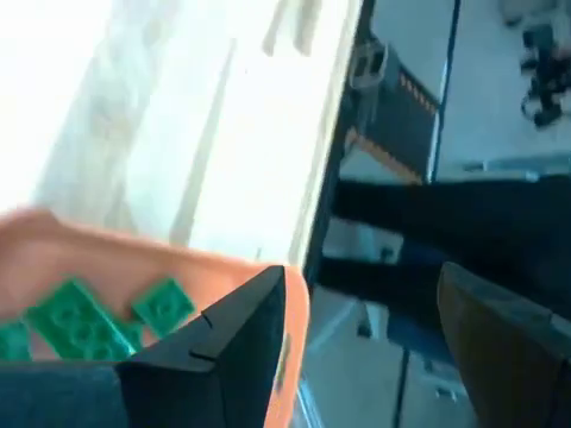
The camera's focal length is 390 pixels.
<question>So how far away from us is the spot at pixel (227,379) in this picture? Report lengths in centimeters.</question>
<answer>6.3</answer>
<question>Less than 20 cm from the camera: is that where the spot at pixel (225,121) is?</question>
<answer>No</answer>
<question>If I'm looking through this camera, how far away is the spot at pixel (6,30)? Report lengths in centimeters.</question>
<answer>24.5</answer>
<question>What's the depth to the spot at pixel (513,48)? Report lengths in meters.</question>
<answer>2.875</answer>
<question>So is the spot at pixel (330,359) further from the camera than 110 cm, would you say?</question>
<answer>Yes</answer>
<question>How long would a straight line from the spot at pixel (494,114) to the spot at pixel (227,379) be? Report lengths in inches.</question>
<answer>119.9</answer>
